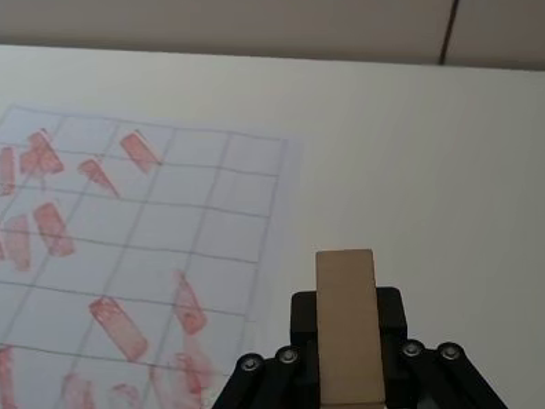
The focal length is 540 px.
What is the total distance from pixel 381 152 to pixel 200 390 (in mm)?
194

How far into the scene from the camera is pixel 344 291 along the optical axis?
0.18m

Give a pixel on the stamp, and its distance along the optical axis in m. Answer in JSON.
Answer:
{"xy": [347, 347], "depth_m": 0.167}

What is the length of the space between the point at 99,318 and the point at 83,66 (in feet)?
0.70

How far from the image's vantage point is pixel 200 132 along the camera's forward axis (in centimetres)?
39.4

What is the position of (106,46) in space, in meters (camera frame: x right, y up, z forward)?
(-0.136, 0.131, 0.456)

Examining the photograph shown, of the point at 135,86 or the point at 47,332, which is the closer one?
the point at 47,332

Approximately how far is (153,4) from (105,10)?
0.04m

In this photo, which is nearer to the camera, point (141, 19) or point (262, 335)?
point (262, 335)

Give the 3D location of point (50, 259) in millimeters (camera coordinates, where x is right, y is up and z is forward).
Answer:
(-135, -33, 351)

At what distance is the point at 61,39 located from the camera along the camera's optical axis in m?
0.46

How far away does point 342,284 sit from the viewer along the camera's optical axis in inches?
6.97

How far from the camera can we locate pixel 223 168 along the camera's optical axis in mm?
376

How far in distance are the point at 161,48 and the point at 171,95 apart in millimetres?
64

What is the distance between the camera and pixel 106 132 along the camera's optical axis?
1.320 ft

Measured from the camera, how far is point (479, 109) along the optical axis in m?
0.40

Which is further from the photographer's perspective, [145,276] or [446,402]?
[145,276]

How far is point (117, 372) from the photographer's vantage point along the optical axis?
1.009 feet
